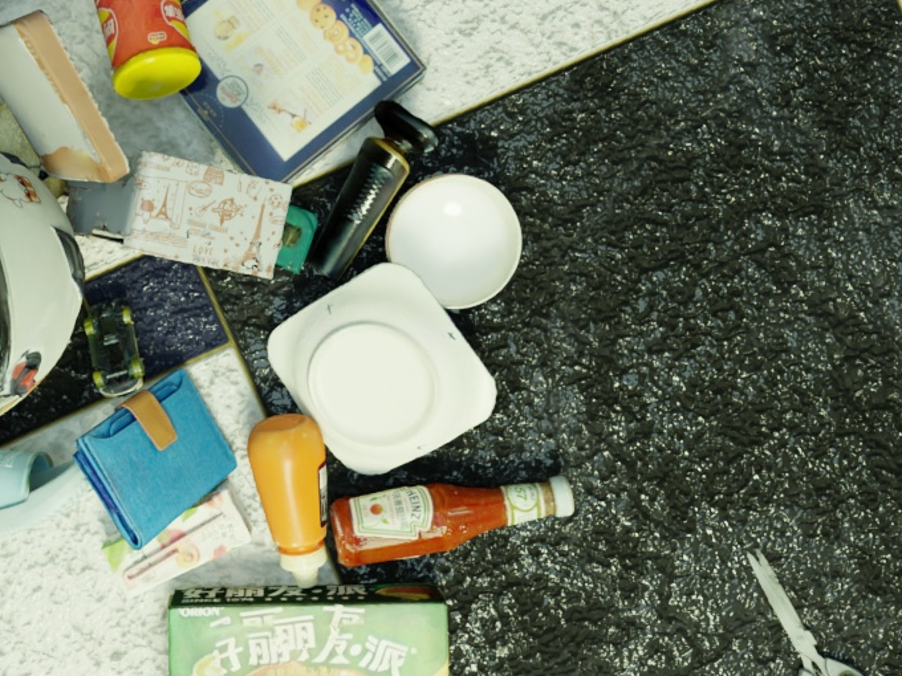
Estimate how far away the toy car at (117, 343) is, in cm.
103.6
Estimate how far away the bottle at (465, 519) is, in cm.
104.4
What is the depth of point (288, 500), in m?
1.012
